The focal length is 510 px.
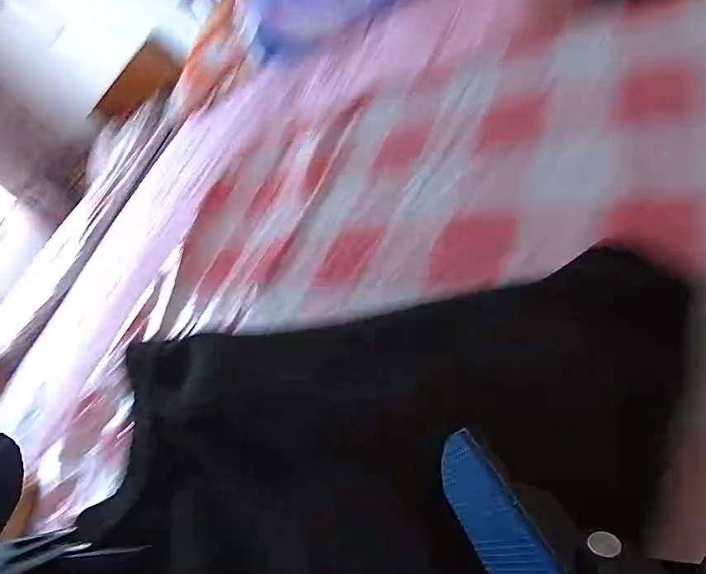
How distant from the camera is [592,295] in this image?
0.695 feet

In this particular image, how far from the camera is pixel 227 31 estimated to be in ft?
4.943

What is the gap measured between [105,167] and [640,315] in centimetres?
357.1

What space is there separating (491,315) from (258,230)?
36.5 centimetres

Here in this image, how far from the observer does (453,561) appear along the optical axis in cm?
19.1

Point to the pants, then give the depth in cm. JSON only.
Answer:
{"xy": [396, 450], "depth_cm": 23.9}

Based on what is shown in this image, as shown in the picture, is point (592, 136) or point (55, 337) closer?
point (592, 136)

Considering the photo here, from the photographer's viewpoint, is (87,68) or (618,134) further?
(87,68)

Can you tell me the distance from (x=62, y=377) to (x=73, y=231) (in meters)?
2.088

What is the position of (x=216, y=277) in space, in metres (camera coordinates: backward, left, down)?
(-0.564, 0.155, -0.011)

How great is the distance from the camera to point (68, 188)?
3.776 m

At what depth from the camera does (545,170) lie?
31.0cm

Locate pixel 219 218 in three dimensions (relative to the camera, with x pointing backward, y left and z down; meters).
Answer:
(-0.661, 0.178, -0.093)

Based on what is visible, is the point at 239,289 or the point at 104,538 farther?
the point at 239,289

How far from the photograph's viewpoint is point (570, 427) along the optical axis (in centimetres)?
19.0

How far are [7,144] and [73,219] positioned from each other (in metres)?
1.382

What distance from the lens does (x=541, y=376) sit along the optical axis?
0.212m

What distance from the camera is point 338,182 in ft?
1.618
